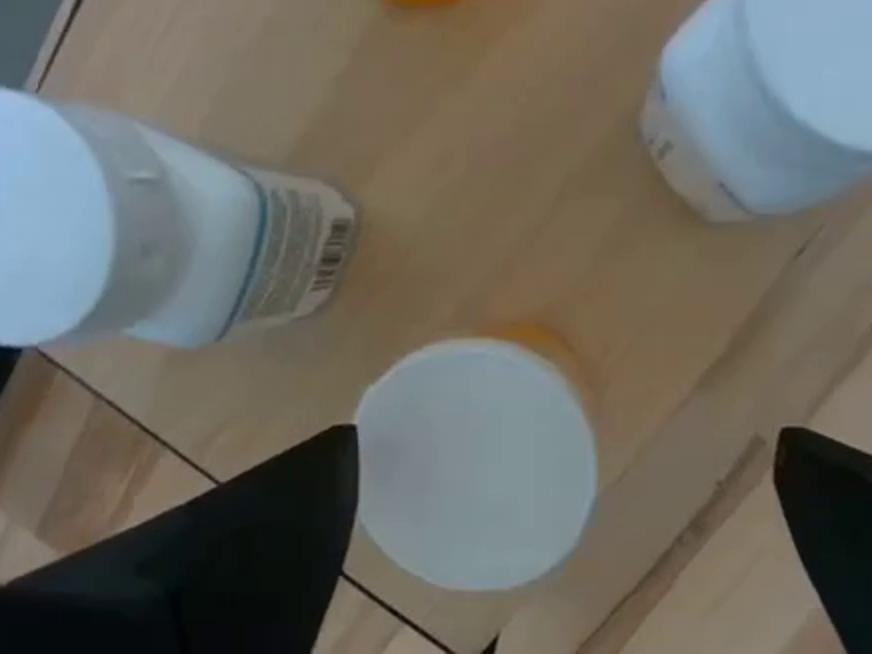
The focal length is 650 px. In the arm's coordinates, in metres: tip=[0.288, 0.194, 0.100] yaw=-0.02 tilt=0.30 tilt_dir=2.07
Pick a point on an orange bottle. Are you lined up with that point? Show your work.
Orange bottle: at (475, 461)
Where the gripper would land: (582, 463)
Gap right in the image ≈ -0.017 m
Gap up in the image ≈ 0.001 m
Image right, in the arm's axes = (cos(yaw), sin(yaw)) = (cos(-0.02), sin(-0.02)) = (1.000, -0.020)
Image up, in the arm's axes = (-sin(yaw), cos(yaw)) = (0.020, 1.000)
Move = gap right × image right + gap up × image up = -0.017 × (1.000, -0.020) + 0.001 × (0.020, 1.000) = (-0.017, 0.001) m
New position = tip + move = (0.288, 0.194) + (-0.017, 0.001) = (0.271, 0.195) m
Distance to move = √((-0.017)² + 0.001²) = 0.017 m
Lined up (within 0.02 m)? 0.017 < 0.02, so yes
